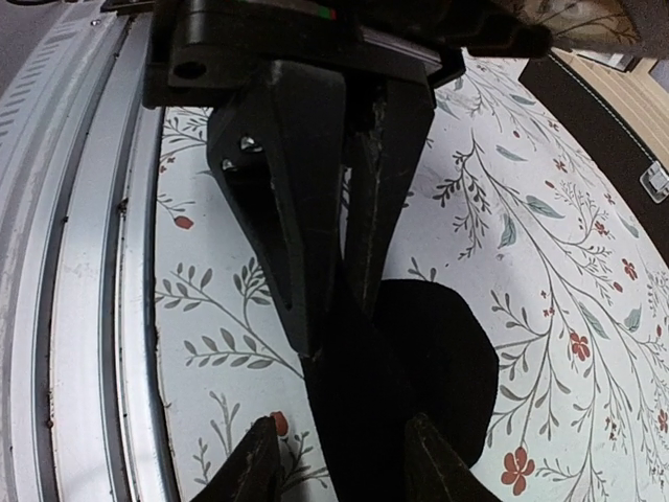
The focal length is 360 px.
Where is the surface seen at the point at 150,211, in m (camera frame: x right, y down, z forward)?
(-0.080, -0.016, 0.138)

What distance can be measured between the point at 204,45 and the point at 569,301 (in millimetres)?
192

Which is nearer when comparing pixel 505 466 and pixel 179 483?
pixel 179 483

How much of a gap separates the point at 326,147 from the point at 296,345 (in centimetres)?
5.9

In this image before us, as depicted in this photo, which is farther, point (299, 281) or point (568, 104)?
point (568, 104)

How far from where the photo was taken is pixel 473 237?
16.7 centimetres

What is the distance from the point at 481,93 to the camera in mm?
257

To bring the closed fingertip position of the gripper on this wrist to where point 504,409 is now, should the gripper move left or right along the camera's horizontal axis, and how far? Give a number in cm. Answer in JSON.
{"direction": "right", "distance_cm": 6.6}

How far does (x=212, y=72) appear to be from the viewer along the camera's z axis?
72 millimetres

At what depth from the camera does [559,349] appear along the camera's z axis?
0.14 m

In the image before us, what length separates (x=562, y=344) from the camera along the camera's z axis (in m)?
0.14

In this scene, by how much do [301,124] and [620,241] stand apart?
0.25 meters

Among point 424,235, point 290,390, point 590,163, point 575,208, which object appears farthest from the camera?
point 590,163

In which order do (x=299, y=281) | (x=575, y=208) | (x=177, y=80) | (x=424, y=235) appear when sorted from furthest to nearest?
(x=575, y=208), (x=424, y=235), (x=299, y=281), (x=177, y=80)

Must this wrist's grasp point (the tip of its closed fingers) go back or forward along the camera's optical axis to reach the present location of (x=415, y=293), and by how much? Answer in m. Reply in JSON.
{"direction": "forward", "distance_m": 0.043}

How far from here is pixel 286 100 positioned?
7.3 centimetres

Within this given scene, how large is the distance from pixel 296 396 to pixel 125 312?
69 millimetres

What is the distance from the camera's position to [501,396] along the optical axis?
0.12 metres

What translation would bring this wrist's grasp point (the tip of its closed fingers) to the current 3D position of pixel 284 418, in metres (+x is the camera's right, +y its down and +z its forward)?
(-0.018, 0.004, 0.014)

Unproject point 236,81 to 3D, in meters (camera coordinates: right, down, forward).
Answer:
(-0.024, -0.041, 0.078)

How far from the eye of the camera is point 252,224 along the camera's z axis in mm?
114

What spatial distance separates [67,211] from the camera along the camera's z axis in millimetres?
128

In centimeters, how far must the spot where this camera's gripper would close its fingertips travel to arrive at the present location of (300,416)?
2.1

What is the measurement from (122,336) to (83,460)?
4.8cm

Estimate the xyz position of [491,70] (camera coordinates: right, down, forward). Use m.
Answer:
(0.151, -0.172, 0.294)

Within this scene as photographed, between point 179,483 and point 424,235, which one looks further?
point 424,235

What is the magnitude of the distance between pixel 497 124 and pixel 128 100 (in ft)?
0.82
